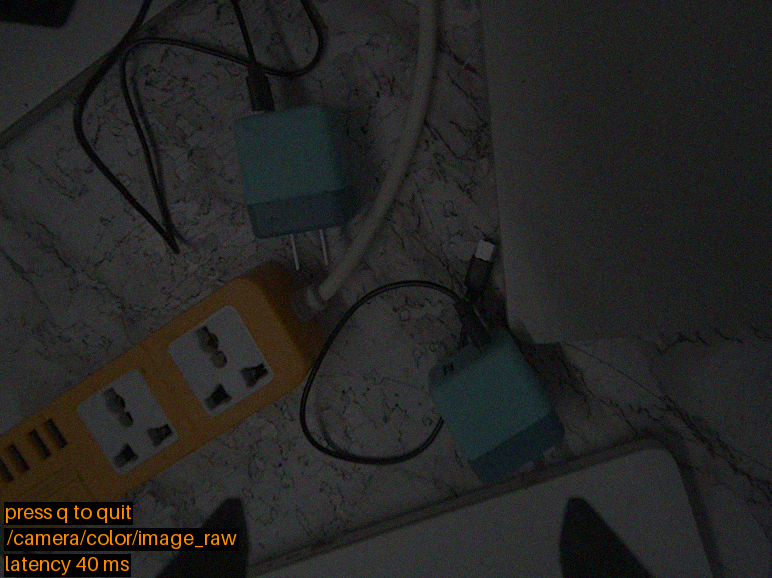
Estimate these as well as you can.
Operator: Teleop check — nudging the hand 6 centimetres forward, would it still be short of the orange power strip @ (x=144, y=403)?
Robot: yes
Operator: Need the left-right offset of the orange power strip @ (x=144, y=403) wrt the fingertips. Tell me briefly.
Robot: Around 11.2 centimetres left.
